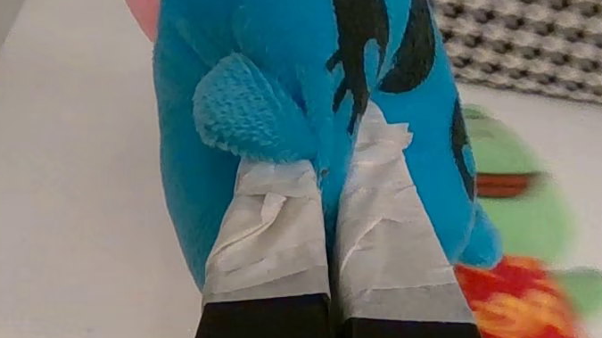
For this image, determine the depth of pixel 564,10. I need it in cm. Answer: approximately 42.5 cm
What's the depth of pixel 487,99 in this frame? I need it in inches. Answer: approximately 18.2 in
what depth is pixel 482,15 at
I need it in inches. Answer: approximately 16.9 in
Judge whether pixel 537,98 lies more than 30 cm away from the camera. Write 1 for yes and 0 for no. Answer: 1
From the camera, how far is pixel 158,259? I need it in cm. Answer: approximately 30.4 cm
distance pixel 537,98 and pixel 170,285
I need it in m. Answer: approximately 0.331 m
